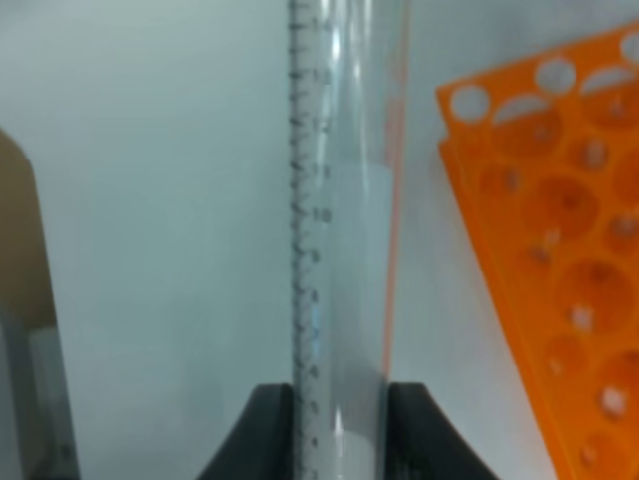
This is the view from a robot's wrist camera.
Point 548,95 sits 30 centimetres from the camera.
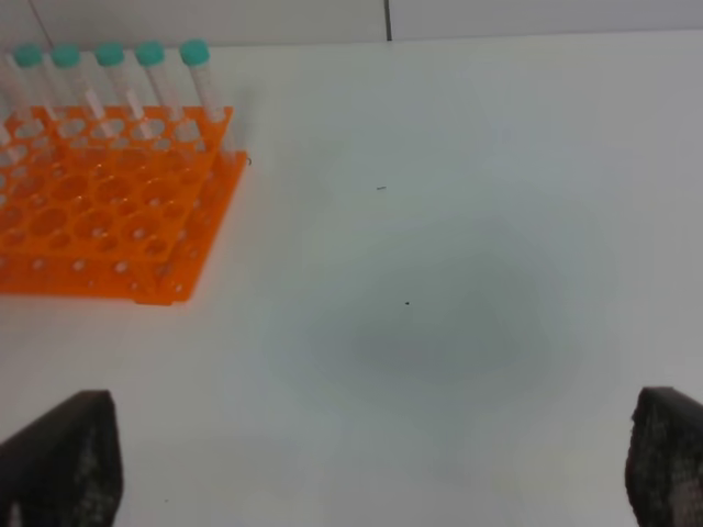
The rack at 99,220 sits 49 centimetres from the camera.
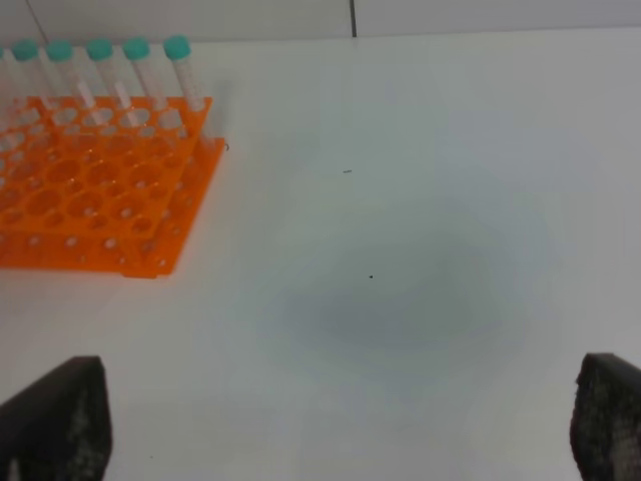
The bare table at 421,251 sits 48 centimetres from the camera.
